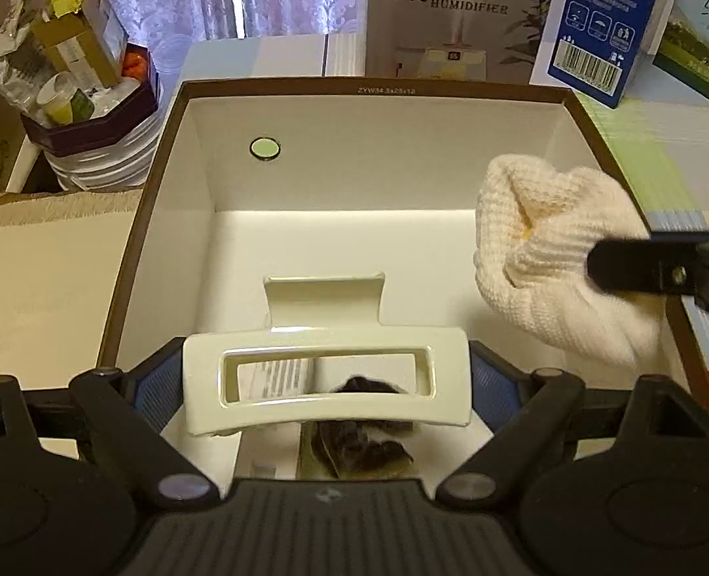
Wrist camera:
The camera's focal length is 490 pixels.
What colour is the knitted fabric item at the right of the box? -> Cream
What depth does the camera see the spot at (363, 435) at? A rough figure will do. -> Approx. 231 millimeters.
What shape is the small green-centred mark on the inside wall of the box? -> It looks round, like a slightly flattened circle.
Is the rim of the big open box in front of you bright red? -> No, the rim of the big open box is brown.
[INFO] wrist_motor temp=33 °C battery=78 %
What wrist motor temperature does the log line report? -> 33 °C
